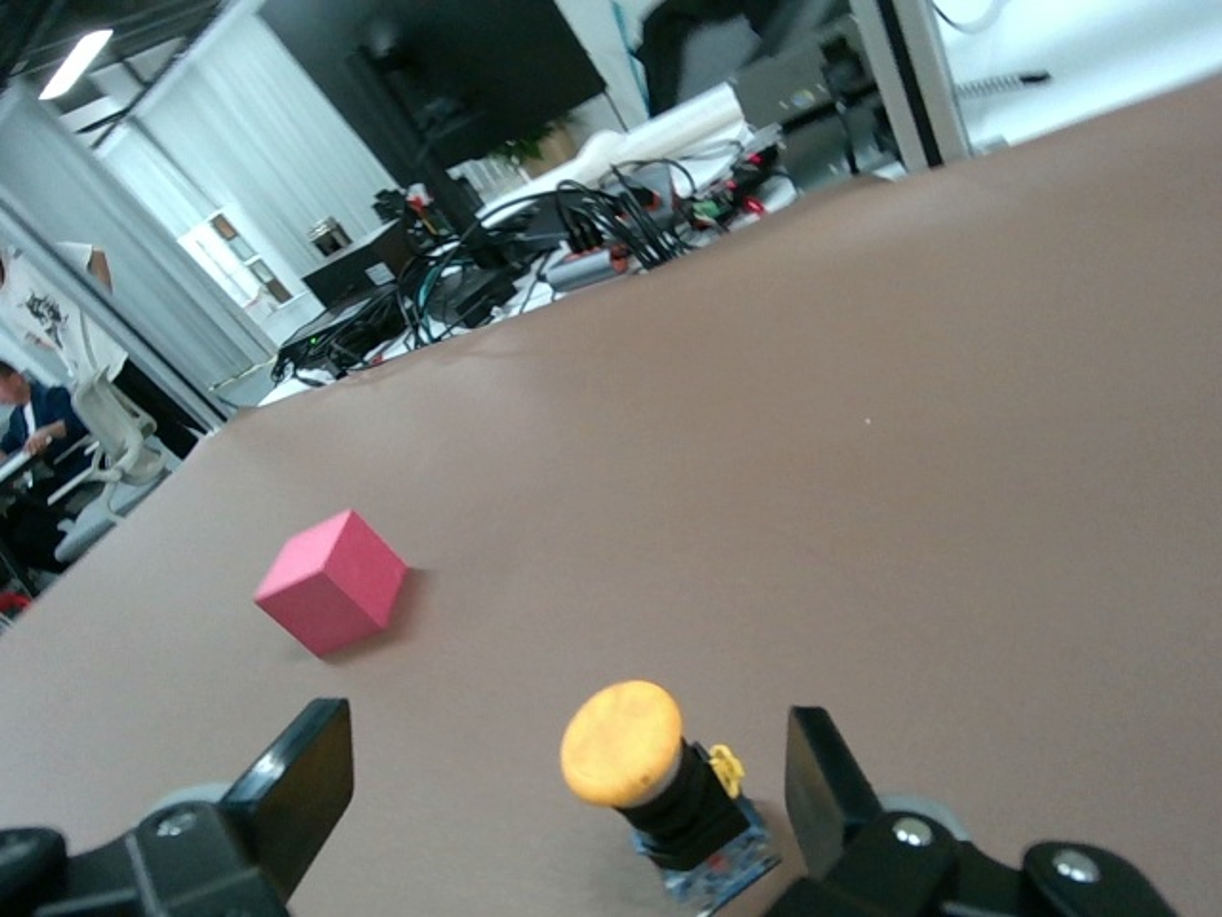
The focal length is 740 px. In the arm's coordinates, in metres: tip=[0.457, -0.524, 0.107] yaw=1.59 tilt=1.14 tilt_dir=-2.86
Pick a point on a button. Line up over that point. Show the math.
Button: pixel (650, 774)
Spot straight below the gripper: below the image
Gap right in the image ≈ 0.001 m
Gap up in the image ≈ 0.013 m
Image right, in the arm's axes = (cos(yaw), sin(yaw)) = (cos(1.59), sin(1.59)) = (-0.019, 1.000)
Image up, in the arm's axes = (-sin(yaw), cos(yaw)) = (-1.000, -0.019)
Move = gap right × image right + gap up × image up = 0.001 × (-0.019, 1.000) + 0.013 × (-1.000, -0.019) = (-0.013, 0.001) m
New position = tip + move = (0.457, -0.524) + (-0.013, 0.001) = (0.444, -0.523) m
Distance to move = √((-0.013)² + 0.001²) = 0.013 m
Lined up to begin with (within 0.02 m)? 0.013 < 0.02, so yes
